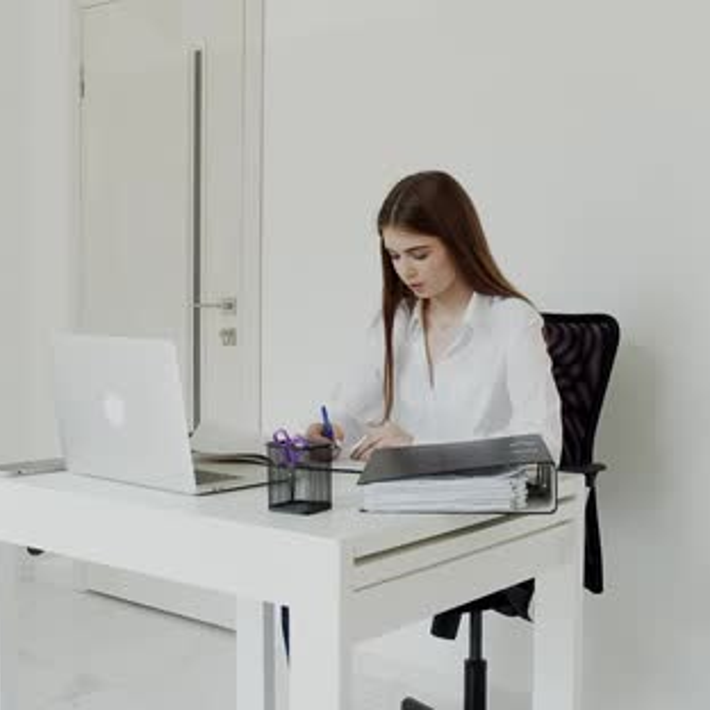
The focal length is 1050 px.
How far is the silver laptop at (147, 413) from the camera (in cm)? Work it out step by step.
Edge pixels: (64, 464), (264, 466)
Actual size ≈ 30.5 cm
Size in pixels = √((264 − 64)² + (466 − 464)²) = 200 px
Distance = focal length × actual size / size in pixels = 1050 × 30.5 / 200 = 160.1 cm
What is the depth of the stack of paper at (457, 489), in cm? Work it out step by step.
Edge pixels: (360, 506), (528, 488)
Actual size ≈ 23.6 cm
Size in pixels = √((528 − 360)² + (506 − 488)²) = 169 px
Distance = focal length × actual size / size in pixels = 1050 × 23.6 / 169 = 146.6 cm
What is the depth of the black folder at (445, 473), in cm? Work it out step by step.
Edge pixels: (360, 473), (557, 473)
Actual size ≈ 28.9 cm
Size in pixels = 557 − 360 = 197 px
Distance = focal length × actual size / size in pixels = 1050 × 28.9 / 197 = 154.0 cm
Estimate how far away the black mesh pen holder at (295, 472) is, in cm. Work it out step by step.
Edge pixels: (300, 436), (300, 514)
Actual size ≈ 11.0 cm
Size in pixels = 514 − 436 = 78 px
Distance = focal length × actual size / size in pixels = 1050 × 11.0 / 78 = 148.1 cm
